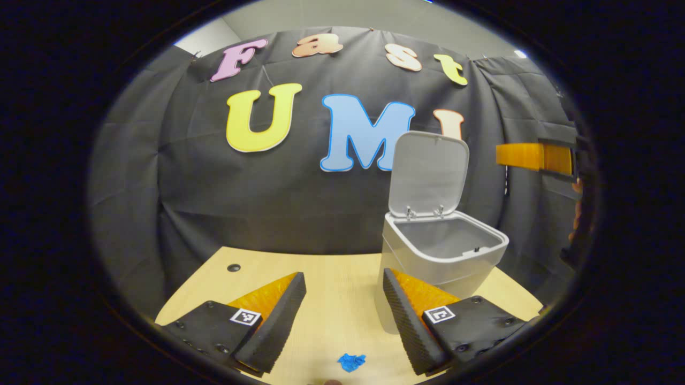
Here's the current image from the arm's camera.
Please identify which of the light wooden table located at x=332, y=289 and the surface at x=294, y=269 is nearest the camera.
light wooden table located at x=332, y=289
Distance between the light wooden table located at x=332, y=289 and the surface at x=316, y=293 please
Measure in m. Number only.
0.058
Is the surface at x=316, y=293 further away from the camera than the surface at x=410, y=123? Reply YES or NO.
NO
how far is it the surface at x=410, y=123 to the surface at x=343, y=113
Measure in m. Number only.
0.267
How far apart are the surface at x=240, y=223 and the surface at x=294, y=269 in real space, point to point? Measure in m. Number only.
0.318
